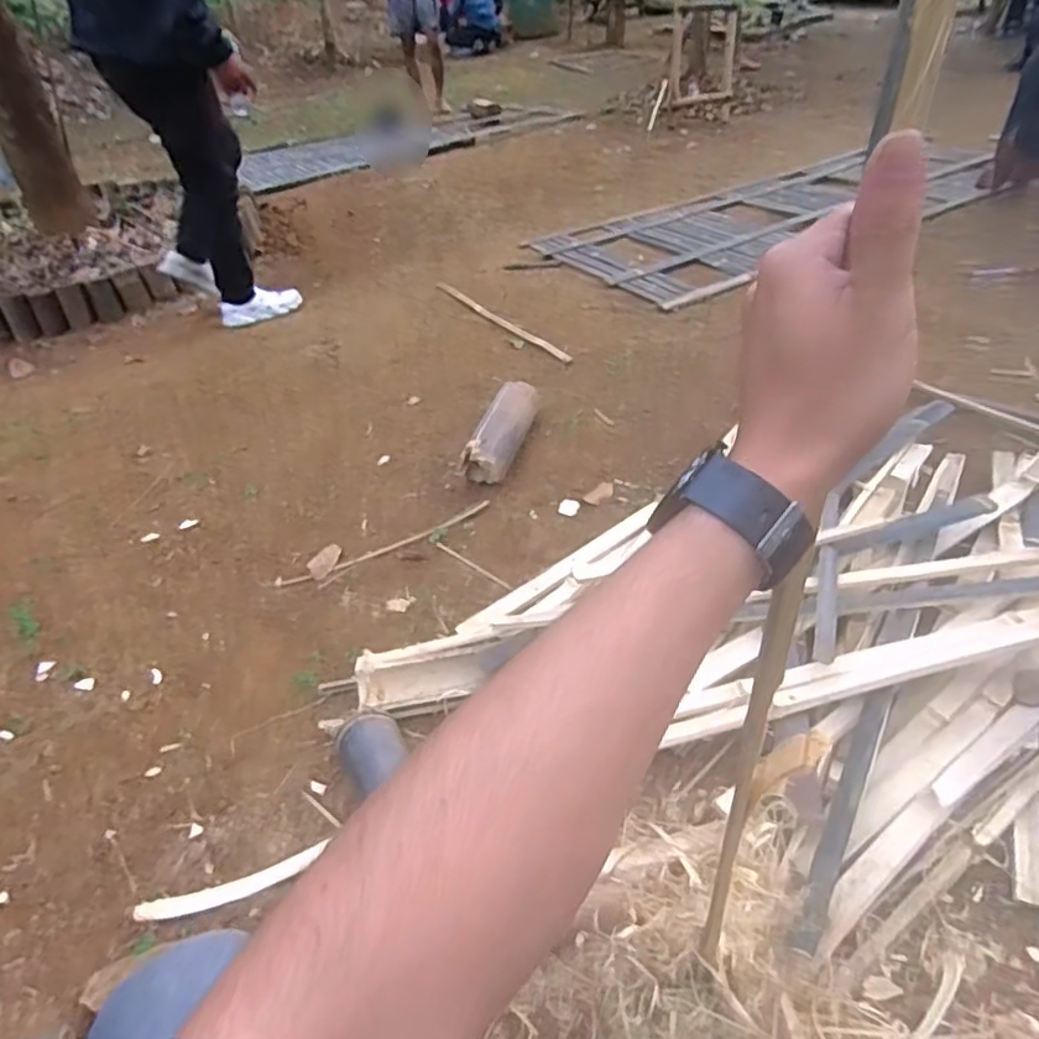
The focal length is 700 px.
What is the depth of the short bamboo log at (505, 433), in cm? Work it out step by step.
Endpoints: (528, 383), (474, 482)
Real size: about 26.4 cm
Size in the image = sqrt((528 - 474)^2 + (482 - 383)^2) = 113 px
Distance from the camera = focal length * real size / size in the image = 700 * 26.4 / 113 = 163.5 cm
